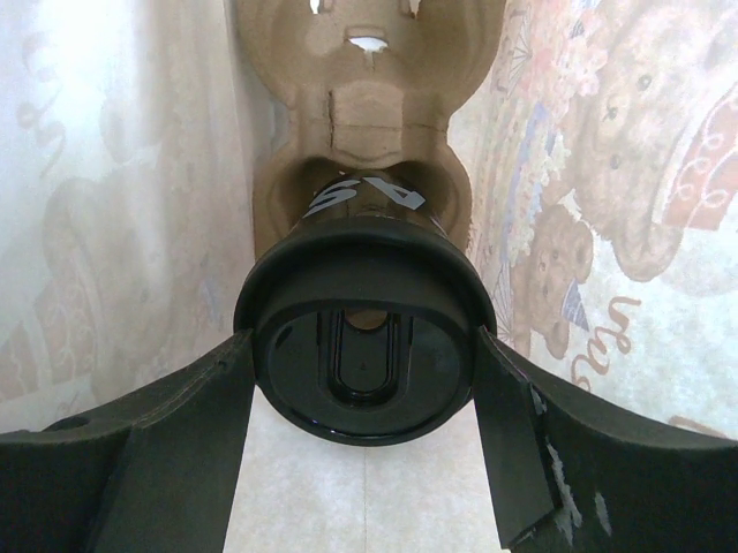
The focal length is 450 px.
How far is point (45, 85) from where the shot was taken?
6.89 inches

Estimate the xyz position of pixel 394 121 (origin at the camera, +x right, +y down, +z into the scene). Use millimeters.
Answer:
(12, -74, 210)

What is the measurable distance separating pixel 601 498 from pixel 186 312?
9.23 inches

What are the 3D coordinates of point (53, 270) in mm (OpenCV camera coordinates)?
(-145, -5, 206)

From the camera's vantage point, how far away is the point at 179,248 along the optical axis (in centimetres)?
23.6

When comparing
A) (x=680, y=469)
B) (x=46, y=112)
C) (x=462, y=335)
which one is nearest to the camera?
(x=680, y=469)

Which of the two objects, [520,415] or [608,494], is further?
[520,415]

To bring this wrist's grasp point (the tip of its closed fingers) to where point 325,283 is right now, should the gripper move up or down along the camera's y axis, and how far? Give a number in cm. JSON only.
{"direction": "up", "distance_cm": 1.8}

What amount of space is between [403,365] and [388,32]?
0.144 m

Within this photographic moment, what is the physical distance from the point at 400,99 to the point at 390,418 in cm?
14.0

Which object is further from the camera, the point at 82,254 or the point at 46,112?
the point at 82,254

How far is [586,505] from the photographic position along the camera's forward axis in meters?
0.070

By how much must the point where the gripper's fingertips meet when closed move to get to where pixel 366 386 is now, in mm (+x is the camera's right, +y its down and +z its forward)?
(0, 17, 6)

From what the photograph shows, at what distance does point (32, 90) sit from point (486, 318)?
0.626 ft

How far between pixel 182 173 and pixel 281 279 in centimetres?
11.3

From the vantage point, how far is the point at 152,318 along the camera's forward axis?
245mm

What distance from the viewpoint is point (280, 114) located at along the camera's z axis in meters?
0.233

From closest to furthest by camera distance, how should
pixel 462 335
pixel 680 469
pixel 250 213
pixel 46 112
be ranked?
1. pixel 680 469
2. pixel 462 335
3. pixel 46 112
4. pixel 250 213

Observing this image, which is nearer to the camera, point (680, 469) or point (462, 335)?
point (680, 469)

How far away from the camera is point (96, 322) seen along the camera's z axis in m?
0.228

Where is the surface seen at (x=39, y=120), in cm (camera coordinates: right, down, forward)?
(-13.2, -6.4, 17.9)

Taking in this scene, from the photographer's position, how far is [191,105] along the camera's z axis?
20.8cm

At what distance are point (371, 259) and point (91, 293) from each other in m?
0.161

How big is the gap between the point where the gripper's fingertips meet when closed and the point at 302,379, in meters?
0.025

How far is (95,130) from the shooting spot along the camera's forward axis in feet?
0.627

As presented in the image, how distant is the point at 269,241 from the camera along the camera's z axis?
248mm

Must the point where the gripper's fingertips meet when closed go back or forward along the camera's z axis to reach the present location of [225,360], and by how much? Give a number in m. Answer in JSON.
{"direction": "back", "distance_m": 0.035}
